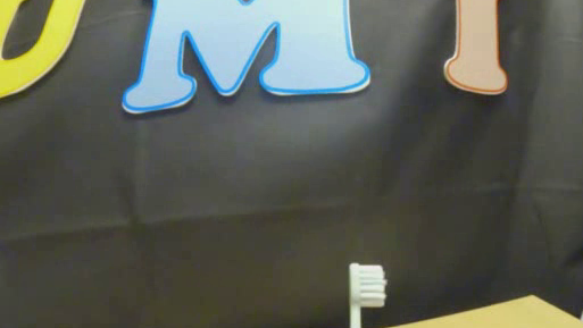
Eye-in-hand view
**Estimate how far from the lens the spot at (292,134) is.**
56.4 cm.

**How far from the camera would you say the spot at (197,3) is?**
It's roughly 55.0 cm from the lens.

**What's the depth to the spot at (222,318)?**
53.2 cm or so.

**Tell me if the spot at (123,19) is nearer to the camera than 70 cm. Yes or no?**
Yes.

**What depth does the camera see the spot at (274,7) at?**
It's 56.5 cm away.

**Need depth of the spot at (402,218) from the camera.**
Its depth is about 55.8 cm.

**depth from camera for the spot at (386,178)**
The depth is 56.4 cm.

